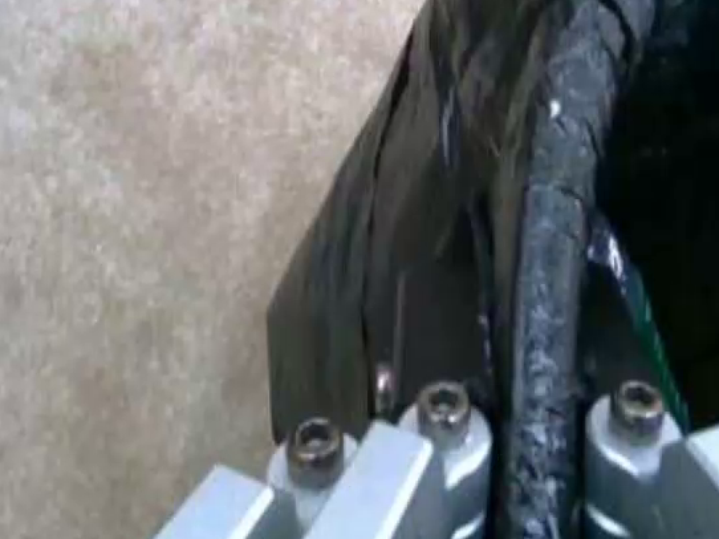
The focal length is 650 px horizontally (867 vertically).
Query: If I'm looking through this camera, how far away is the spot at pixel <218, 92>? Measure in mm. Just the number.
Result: 454
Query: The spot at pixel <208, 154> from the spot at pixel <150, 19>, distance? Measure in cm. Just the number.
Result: 8.2
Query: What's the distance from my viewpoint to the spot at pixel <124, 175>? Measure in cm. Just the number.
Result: 40.6
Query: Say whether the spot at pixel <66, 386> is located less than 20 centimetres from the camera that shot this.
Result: nope
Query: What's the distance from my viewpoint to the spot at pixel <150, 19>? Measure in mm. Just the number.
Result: 450
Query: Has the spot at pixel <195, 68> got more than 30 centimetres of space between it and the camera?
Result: yep
